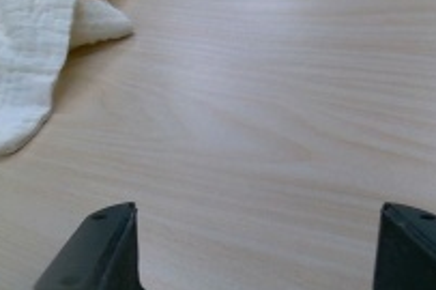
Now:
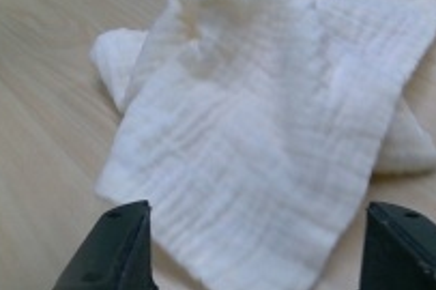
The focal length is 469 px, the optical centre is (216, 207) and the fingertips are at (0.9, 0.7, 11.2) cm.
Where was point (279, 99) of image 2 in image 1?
out of view
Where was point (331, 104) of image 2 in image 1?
out of view
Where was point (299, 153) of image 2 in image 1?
[13, 29]
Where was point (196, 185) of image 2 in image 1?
out of view
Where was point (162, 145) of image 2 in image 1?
out of view
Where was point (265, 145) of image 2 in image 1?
out of view
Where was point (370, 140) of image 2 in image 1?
[64, 9]
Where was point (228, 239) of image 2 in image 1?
out of view
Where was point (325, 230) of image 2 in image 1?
[46, 75]
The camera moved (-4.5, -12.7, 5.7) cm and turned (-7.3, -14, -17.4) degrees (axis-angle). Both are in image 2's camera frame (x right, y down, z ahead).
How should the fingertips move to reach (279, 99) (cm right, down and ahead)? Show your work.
Same point in image 1: out of view, so can't triangulate
Estimated depth ≈ 21.2 cm
Right of the camera = (x - centre x) · depth / focal length = (279 - 216) · 21.2 / 469 = 2.8 cm
Down from the camera = (y - centre y) · depth / focal length = (99 - 207) · 21.2 / 469 = -4.9 cm
From the fingertips = (right, down, depth) - fingertips = (2.8, -4.9, 21.2) - (0.9, 0.7, 11.2) = (1.9, -5.6, 10.0) cm
Is that point where the fingertips would close? no
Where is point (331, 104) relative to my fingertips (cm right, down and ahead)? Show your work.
Same point in image 1: out of view, so can't triangulate
Estimated depth ≈ 20.0 cm
Right of the camera = (x - centre x) · depth / focal length = (331 - 216) · 20.0 / 469 = 4.9 cm
Down from the camera = (y - centre y) · depth / focal length = (104 - 207) · 20.0 / 469 = -4.4 cm
From the fingertips = (right, down, depth) - fingertips = (4.9, -4.4, 20.0) - (0.9, 0.7, 11.2) = (4.0, -5.1, 8.8) cm
Is that point where the fingertips would close? no
